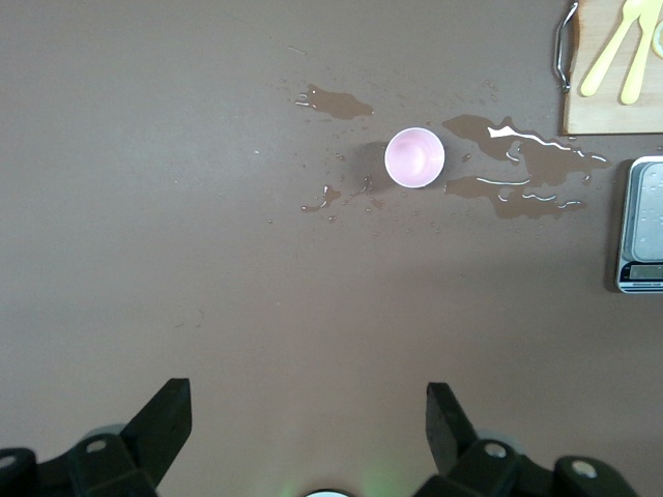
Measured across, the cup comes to 3.3 inches.
